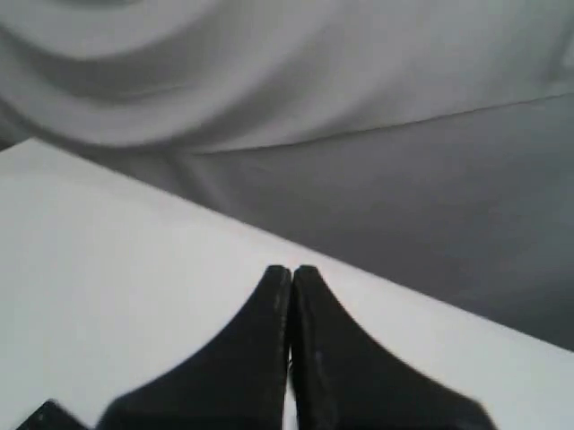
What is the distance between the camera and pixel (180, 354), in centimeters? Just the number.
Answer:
57.5
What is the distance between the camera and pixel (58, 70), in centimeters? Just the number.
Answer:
91.1
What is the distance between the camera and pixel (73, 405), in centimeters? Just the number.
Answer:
51.8
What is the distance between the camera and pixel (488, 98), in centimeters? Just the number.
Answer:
83.2
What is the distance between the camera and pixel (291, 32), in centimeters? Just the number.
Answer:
74.1
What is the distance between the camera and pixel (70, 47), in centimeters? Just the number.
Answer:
85.2
